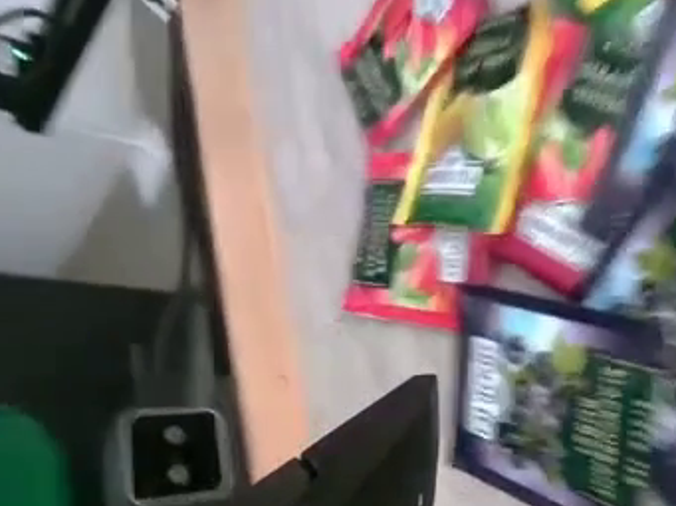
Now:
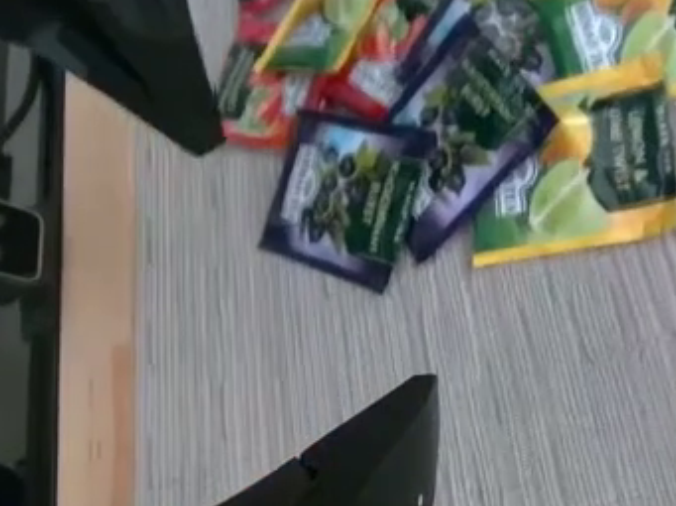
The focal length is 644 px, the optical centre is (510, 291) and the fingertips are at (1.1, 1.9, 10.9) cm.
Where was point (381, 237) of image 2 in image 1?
[613, 477]
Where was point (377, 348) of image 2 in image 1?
out of view
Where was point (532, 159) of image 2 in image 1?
out of view
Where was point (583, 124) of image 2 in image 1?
out of view
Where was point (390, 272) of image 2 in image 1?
out of view
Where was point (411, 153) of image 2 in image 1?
[631, 354]
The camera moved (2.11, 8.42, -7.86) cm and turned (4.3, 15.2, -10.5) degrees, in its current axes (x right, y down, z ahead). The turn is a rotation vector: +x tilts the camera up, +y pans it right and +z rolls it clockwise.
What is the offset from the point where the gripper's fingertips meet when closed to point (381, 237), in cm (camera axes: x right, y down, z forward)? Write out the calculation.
Same point in image 1: (613, 477)
Lens distortion: small
With the camera's turn undone = (613, 477) rotated by (-4.3, -15.2, 10.5) degrees = (401, 531)
Disparity in y = 531 − 237 = 294 px
Pixels from centre = 531 − 291 = 240 px
Depth = (focal length × move down − pixels from centre × move ahead) ÷ disparity = (644 × 8.42 − 240 × (-7.86)) ÷ 294 = (5422.48 − (-1886.4)) ÷ 294 = 7308.88 ÷ 294 = 24.9 cm
Right of the camera = (x − centre x) × depth ÷ focal length = (381 − 510) × 24.9 ÷ 644 = -5.0 cm
Down from the camera = (y − centre y) × depth ÷ focal length = (237 − 291) × 24.9 ÷ 644 = -2.1 cm
Offset = (right, down, depth) − fingertips = (-5.0, -2.1, 24.9) − (1.1, 1.9, 10.9) = (-6.1, -4.0, 14.0) cm
Would closing now pinch that exact spot? no
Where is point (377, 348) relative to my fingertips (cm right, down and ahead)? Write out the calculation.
Same point in image 1: out of view, so can't triangulate
Depth ≈ 23.9 cm
Right of the camera = (x − centre x) × depth ÷ focal length = (377 − 510) × 23.9 ÷ 644 = -4.9 cm
Down from the camera = (y − centre y) × depth ÷ focal length = (348 − 291) × 23.9 ÷ 644 = 2.1 cm
Offset = (right, down, depth) − fingertips = (-4.9, 2.1, 23.9) − (1.1, 1.9, 10.9) = (-6.0, 0.2, 13.0) cm
Would closing now pinch that exact spot? no
